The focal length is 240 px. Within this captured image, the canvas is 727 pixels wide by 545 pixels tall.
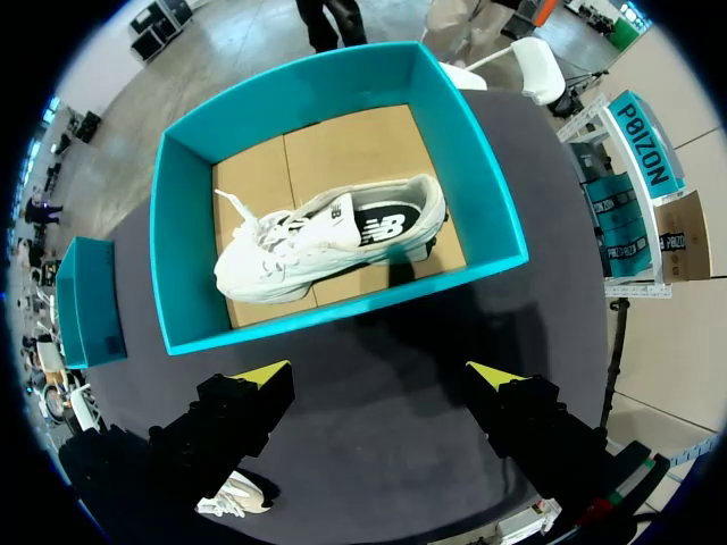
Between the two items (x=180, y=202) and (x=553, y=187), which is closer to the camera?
(x=180, y=202)

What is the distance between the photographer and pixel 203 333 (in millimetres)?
241

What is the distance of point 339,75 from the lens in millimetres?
226

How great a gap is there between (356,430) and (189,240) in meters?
0.365

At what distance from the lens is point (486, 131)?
32.8 cm

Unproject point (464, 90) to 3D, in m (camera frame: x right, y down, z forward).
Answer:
(0.162, -0.363, 0.331)

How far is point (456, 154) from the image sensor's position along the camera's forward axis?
0.795 ft

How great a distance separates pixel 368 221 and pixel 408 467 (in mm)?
389

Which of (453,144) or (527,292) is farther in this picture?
(527,292)

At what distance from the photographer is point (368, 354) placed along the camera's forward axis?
1.030ft

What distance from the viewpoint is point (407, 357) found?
1.032 feet

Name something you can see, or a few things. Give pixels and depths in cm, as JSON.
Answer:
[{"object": "square teal box", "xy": [187, 239], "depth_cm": 24.2}]

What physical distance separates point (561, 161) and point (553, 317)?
0.306 m

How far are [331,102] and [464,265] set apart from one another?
308 mm

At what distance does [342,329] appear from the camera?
314 mm

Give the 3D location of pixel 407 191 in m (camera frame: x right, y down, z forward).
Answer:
(0.029, -0.091, 0.235)

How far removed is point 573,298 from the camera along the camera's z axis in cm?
32.0

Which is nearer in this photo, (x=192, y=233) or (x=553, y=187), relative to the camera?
(x=192, y=233)
